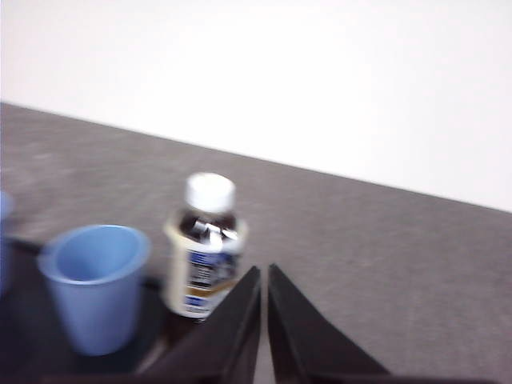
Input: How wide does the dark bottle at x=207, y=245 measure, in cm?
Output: 5.7
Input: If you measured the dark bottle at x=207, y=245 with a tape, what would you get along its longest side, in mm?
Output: 118
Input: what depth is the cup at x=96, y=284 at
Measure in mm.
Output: 296
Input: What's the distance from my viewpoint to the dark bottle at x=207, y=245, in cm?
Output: 26.4
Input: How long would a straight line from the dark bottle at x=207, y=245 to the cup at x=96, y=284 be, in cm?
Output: 10.7
